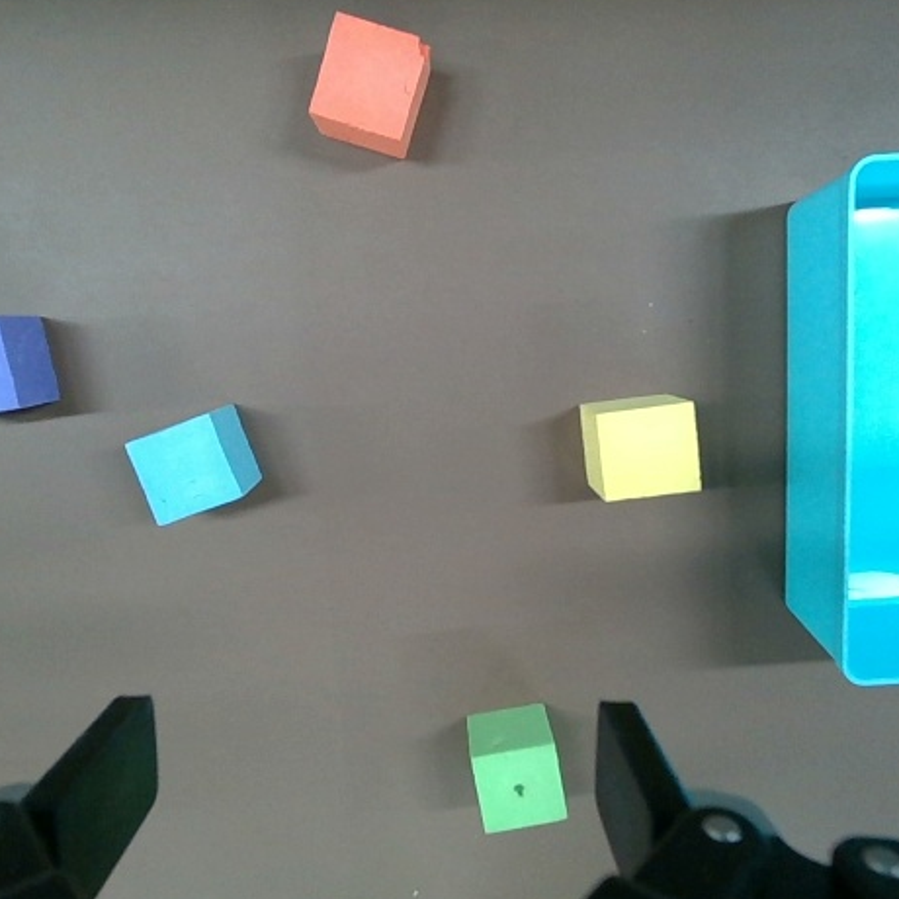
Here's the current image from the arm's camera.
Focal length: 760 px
Input: side-to-side offset of the small sky-blue matte cube @ x=196, y=468 from fingertips
1: 14cm left
2: 14cm right
Output: 1: 14cm left
Input: Distance between end-effector fingertips and the block @ x=374, y=69?
1: 14cm
2: 71cm
3: 24cm
4: 41cm
Output: 4: 41cm
Input: How far must the jaws travel forward to reach the level of the small sky-blue matte cube @ x=196, y=468?
1: 33cm
2: 134cm
3: 271cm
4: 67cm
Output: 1: 33cm
